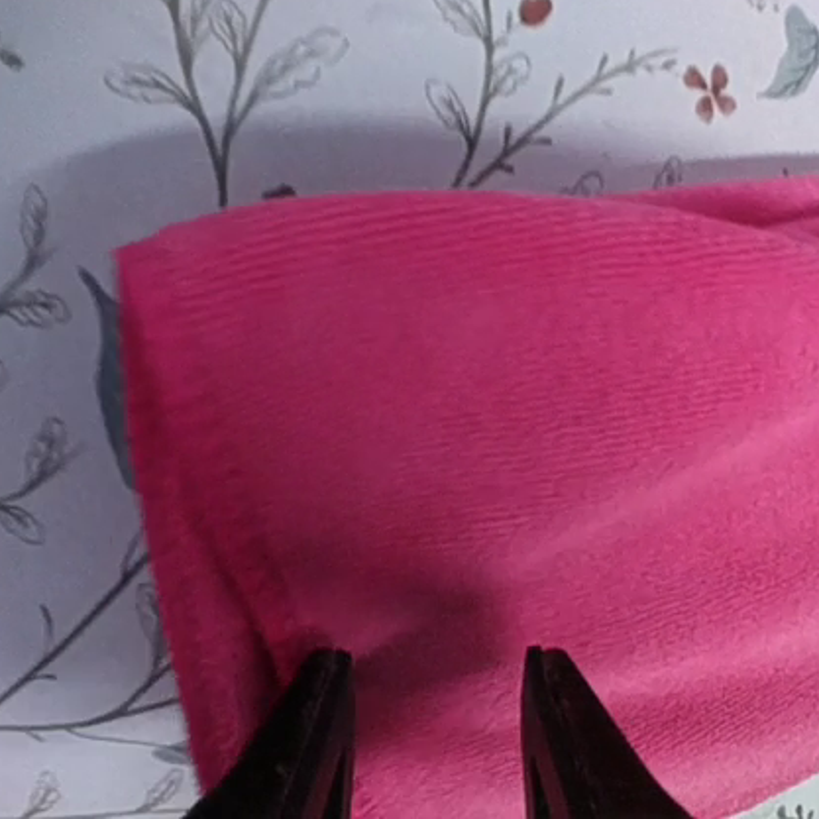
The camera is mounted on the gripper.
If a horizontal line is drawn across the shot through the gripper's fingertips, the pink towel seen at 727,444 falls above it.
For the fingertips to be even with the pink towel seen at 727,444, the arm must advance 0.9 inches.
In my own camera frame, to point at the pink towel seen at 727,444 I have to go up.
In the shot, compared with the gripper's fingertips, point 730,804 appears lower.
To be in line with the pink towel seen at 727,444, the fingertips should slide 1.9 inches to the right.
